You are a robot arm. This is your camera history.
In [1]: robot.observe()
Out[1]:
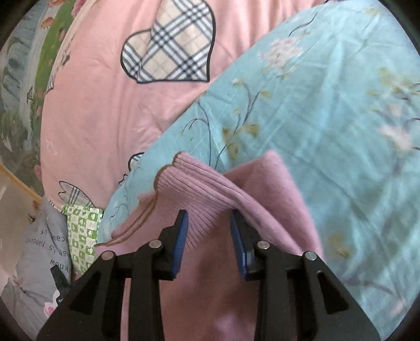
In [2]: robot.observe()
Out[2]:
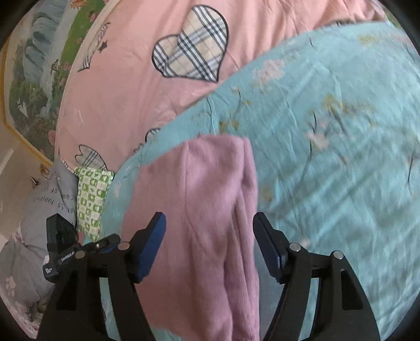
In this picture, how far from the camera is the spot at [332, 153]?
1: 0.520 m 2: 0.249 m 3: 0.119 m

3

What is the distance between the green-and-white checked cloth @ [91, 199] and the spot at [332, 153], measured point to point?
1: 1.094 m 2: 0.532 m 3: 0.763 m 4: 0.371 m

3

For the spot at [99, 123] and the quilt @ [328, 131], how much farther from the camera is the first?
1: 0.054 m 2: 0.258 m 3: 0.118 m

2

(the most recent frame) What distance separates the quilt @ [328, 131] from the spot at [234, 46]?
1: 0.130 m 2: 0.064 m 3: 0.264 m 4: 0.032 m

3

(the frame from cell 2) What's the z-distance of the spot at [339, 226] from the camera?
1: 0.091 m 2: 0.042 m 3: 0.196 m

1

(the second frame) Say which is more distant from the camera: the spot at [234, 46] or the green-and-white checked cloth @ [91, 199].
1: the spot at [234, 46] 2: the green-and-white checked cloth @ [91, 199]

2

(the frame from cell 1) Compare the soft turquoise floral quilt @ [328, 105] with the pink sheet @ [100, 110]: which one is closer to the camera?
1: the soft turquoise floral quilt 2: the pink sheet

1

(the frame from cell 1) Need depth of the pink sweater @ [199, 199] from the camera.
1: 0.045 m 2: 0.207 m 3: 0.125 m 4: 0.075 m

3

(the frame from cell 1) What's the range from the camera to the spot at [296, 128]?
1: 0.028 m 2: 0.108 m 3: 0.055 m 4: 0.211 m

2

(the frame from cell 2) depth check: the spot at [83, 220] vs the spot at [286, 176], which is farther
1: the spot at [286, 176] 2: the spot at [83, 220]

2

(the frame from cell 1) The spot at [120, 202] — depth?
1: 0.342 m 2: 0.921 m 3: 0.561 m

1

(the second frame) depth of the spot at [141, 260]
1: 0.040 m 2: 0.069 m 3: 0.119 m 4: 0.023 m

2

